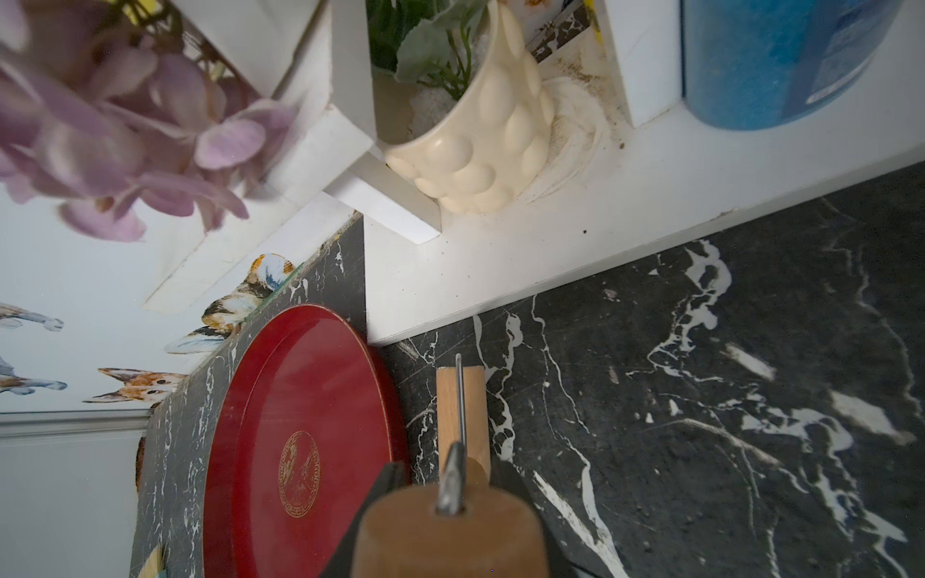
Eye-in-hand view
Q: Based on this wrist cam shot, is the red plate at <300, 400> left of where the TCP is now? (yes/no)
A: yes
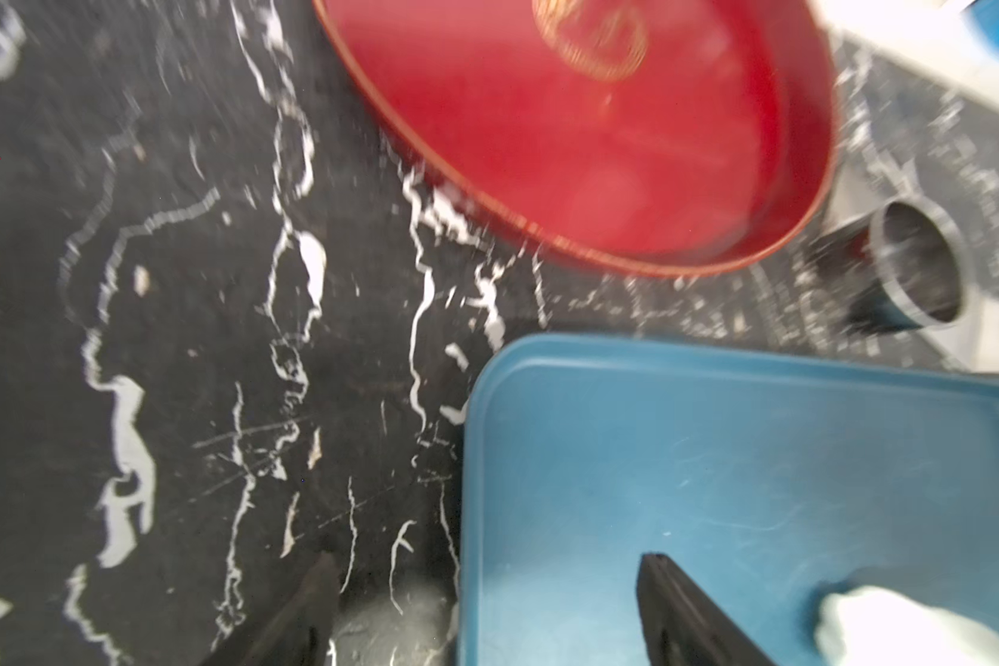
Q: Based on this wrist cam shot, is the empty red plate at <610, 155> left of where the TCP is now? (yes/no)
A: no
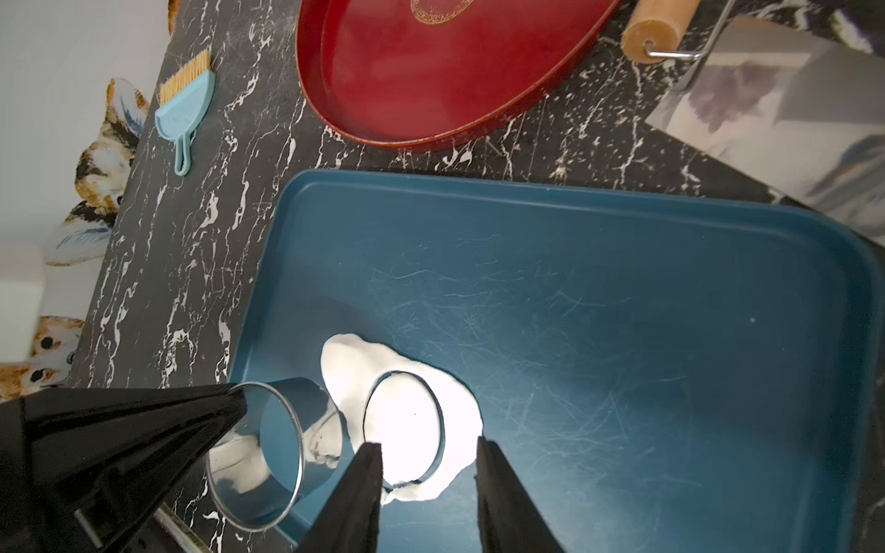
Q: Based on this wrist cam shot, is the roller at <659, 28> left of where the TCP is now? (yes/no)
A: no
